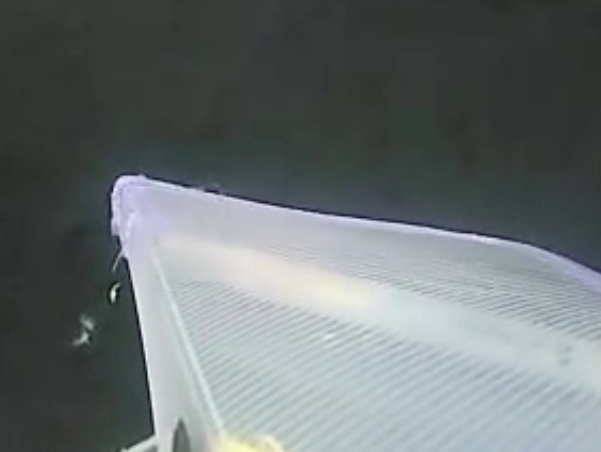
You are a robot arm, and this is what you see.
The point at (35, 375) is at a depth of 28.6 centimeters.
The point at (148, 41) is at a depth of 31.4 centimeters.
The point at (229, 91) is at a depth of 31.4 centimeters.
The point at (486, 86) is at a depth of 32.6 centimeters.
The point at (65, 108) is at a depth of 30.6 centimeters.
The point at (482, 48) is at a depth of 32.9 centimeters.
